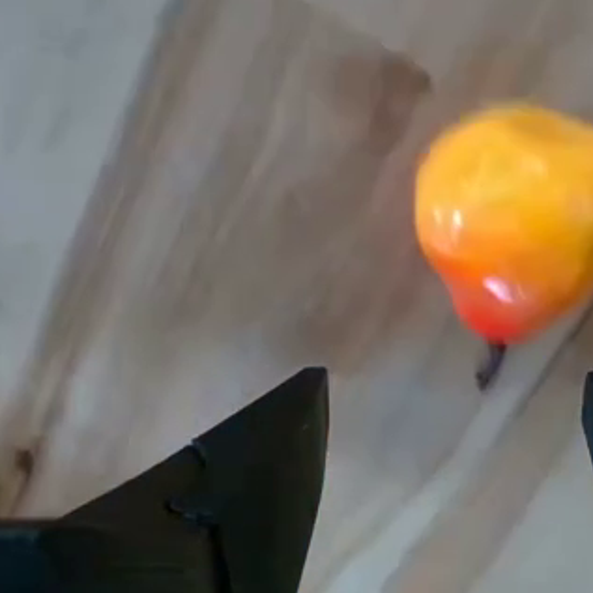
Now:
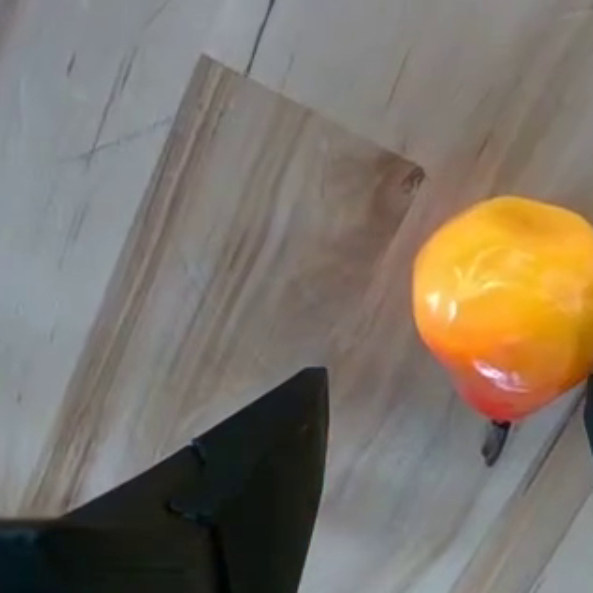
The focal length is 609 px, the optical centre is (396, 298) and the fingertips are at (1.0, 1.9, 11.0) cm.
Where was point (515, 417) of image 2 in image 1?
[513, 339]
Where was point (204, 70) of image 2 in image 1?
out of view
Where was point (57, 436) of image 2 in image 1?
[39, 350]
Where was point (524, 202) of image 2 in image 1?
[537, 112]
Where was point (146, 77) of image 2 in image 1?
out of view
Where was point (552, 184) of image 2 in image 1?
[567, 95]
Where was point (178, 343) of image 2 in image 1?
[167, 253]
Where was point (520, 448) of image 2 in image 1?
[516, 372]
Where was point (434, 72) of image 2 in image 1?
out of view
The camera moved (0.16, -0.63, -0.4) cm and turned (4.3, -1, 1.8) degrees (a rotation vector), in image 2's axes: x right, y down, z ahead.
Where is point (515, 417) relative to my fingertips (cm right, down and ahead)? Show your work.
Same point in image 1: (513, 339)
Lens distortion: small
With the camera's turn undone = (513, 339) rotated by (-4.3, 1, -1.8) degrees = (527, 382)
Parallax in y = 382 - 417 = -35 px
Pixels from centre = 382 - 298 = 84 px
Depth = (focal length · move down - pixels from centre · move ahead) / parallax = (609 · (-0.63) - 84 · (-0.4)) / (-35) = (-383.67 - (-33.6)) / (-35) = -350.07 / (-35) = 10.0 cm
Right of the camera = (x - centre x) · depth / focal length = (515 - 396) · 10.0 / 609 = 2.0 cm
Down from the camera = (y - centre y) · depth / focal length = (417 - 298) · 10.0 / 609 = 2.0 cm
From the fingertips = (right, down, depth) - fingertips = (2.0, 2.0, 10.0) - (1.0, 1.9, 11.0) = (1.0, 0.1, -1.0) cm
Between the fingers? yes
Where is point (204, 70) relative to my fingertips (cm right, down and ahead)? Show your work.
Same point in image 1: out of view, so can't triangulate
Depth by eye ≈ 9.6 cm
Right of the camera = (x - centre x) · depth / focal length = (204 - 396) · 9.6 / 609 = -3.0 cm
Down from the camera = (y - centre y) · depth / focal length = (70 - 298) · 9.6 / 609 = -3.6 cm
From the fingertips = (right, down, depth) - fingertips = (-3.0, -3.6, 9.6) - (1.0, 1.9, 11.0) = (-4.0, -5.5, -1.4) cm
Between the fingers? no
